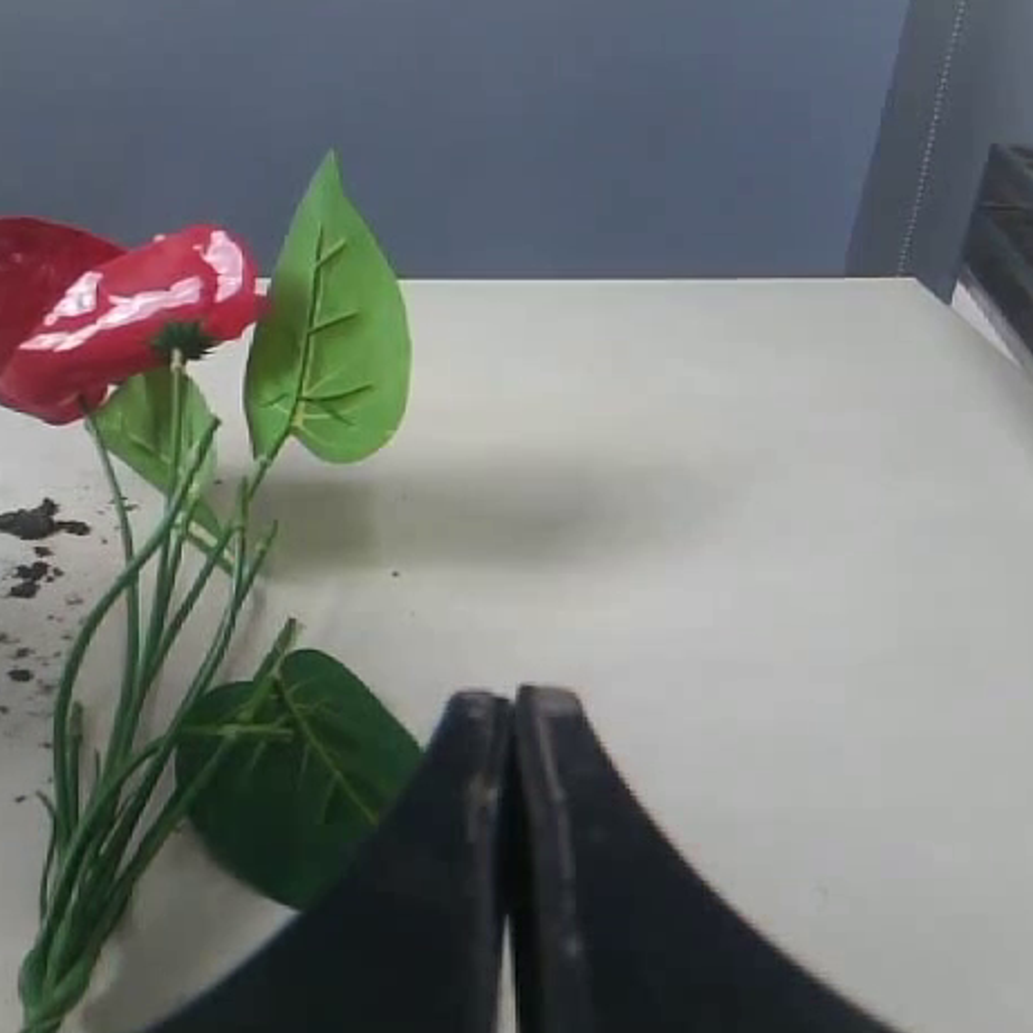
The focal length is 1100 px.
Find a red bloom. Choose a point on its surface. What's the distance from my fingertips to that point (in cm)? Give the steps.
Where the fingertips would meet: pixel (514, 767), depth ≈ 12.0 cm
Red bloom: pixel (41, 312), depth ≈ 45.0 cm
Forward = object depth - fingertip depth = 45.0 - 12.0 = 33.0 cm
Right of the fingertips ≈ -19.3 cm
Down from the fingertips ≈ -9.7 cm
Total distance = √(forward² + right² + down²) = √(33.0² + (-19.3)² + (-9.7)²) = 39.4 cm
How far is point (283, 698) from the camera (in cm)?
35.1
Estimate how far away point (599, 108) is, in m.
0.96
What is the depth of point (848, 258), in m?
1.09
